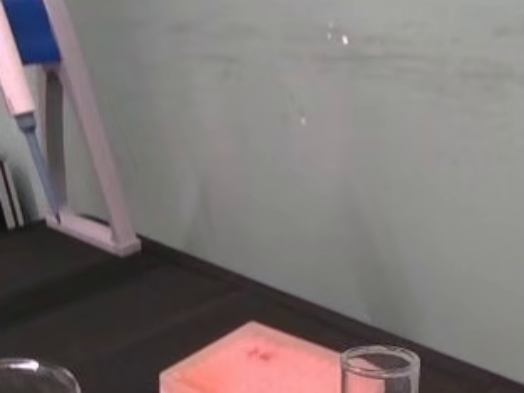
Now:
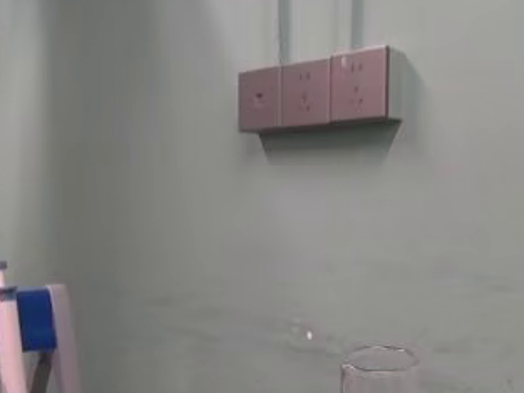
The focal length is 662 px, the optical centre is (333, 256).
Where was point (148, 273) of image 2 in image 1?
out of view
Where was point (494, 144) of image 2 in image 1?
out of view
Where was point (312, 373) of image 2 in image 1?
[350, 84]
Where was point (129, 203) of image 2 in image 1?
out of view
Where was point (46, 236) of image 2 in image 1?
out of view
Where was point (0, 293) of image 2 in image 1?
out of view
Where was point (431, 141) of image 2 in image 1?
out of view
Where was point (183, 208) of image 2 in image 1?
out of view
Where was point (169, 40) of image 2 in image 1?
out of view
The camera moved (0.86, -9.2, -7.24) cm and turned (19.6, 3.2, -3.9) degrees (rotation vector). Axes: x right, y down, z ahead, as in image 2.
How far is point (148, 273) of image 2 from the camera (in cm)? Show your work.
In image 1: out of view, so can't triangulate
Depth ≈ 118.0 cm
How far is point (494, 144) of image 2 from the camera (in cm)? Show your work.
In image 1: out of view, so can't triangulate
Depth ≈ 75.2 cm
